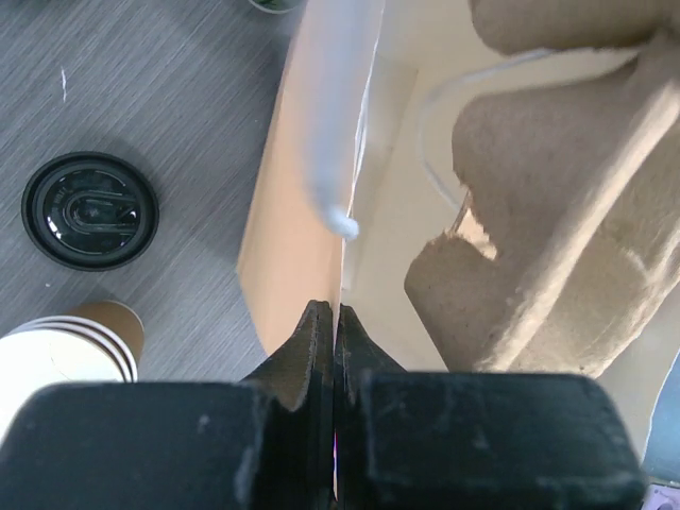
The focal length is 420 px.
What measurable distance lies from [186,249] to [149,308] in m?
0.061

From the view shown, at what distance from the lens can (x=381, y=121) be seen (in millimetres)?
360

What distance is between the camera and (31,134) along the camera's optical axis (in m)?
0.318

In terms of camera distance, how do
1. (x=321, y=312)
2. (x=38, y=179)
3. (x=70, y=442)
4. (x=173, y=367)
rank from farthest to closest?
1. (x=173, y=367)
2. (x=38, y=179)
3. (x=321, y=312)
4. (x=70, y=442)

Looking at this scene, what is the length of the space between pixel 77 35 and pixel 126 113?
0.208 feet

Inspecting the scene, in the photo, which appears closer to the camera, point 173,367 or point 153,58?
point 153,58

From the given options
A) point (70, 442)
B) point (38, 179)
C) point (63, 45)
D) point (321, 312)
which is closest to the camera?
point (70, 442)

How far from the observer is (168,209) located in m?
0.351

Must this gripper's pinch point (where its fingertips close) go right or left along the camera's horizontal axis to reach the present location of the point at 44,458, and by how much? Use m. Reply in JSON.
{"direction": "left", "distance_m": 0.019}

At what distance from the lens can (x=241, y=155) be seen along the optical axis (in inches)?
14.08

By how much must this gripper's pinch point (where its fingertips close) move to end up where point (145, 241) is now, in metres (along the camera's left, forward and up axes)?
(0.149, 0.174, 0.030)

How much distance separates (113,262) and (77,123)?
0.380 ft

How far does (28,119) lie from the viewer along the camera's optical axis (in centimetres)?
31.5

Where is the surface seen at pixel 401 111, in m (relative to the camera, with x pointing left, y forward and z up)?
(-0.052, 0.362, 0.127)

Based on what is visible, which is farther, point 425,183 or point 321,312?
point 425,183

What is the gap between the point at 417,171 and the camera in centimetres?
36.0

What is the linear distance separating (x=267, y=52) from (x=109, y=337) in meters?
0.253

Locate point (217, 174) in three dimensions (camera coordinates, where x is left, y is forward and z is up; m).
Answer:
(0.106, 0.355, 0.070)

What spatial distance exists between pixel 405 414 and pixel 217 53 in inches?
14.60

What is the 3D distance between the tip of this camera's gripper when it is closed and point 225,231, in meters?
0.240

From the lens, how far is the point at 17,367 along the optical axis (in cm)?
23.5

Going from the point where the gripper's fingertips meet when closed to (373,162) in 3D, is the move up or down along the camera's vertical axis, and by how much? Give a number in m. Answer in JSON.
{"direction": "up", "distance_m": 0.101}

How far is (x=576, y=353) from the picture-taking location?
13.2 centimetres

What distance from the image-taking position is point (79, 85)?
320 mm

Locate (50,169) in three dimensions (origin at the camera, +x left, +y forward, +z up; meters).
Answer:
(0.203, 0.288, 0.061)

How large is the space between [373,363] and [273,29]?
0.341 metres

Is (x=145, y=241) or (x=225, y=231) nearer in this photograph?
(x=145, y=241)
